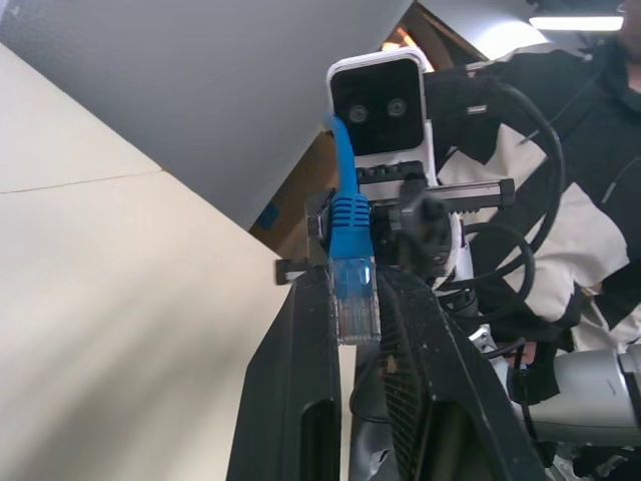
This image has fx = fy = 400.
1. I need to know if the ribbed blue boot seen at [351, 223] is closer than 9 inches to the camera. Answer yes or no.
yes
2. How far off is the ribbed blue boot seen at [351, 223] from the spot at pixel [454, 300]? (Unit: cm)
Looks like 23 centimetres.
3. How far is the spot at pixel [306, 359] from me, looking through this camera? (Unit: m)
Approximately 0.06 metres.
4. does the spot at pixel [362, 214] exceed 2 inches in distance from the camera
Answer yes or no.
yes
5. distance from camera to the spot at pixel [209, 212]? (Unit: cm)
It's about 60 centimetres away.
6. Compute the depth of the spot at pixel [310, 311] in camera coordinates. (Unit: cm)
Around 7 centimetres.
